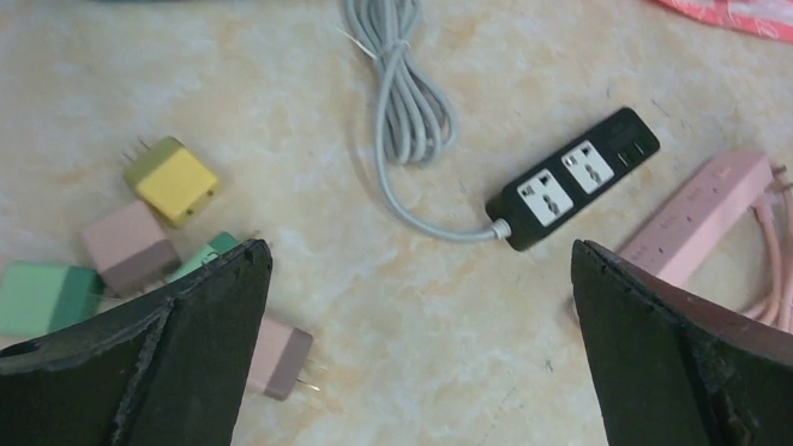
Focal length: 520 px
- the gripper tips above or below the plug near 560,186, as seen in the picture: Below.
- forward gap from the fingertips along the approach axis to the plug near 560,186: 17 centimeters.
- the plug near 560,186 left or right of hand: Right.
